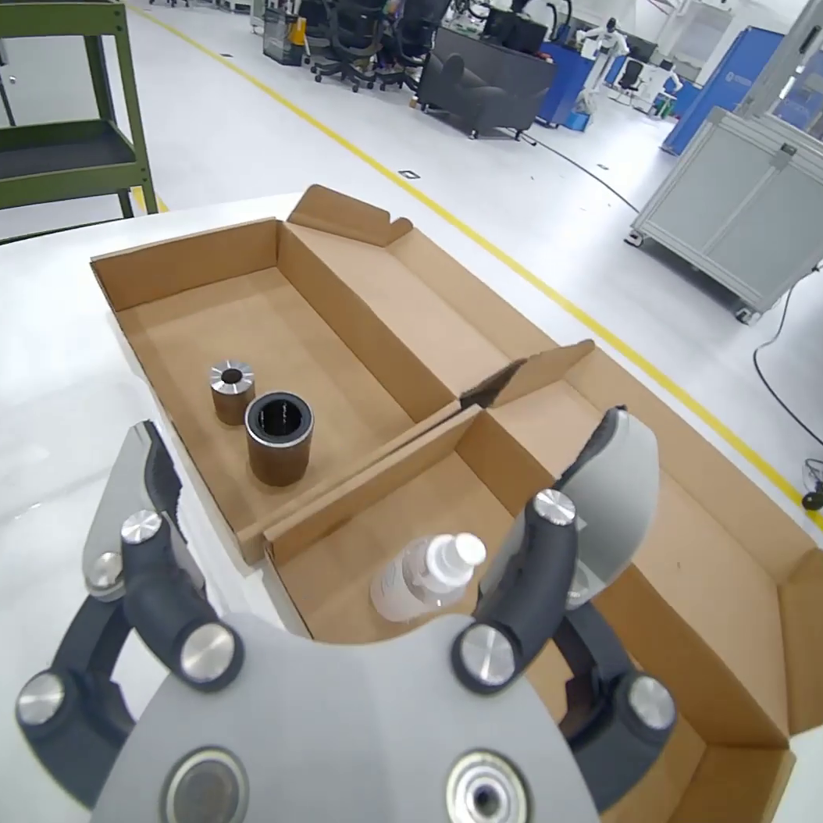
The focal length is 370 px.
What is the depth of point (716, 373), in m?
1.500
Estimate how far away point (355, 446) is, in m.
0.354
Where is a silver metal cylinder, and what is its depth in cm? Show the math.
Location: (233, 379)
Opposite edges: (232, 360), (232, 425)
Apparent size = 425 - 360 = 65 px
Real size ≈ 5.9 cm
Distance = focal length · real size / apparent size = 370 · 5.9 / 65 = 33.6 cm
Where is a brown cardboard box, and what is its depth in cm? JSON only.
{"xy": [343, 308], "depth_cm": 40.8}
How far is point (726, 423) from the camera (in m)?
1.315
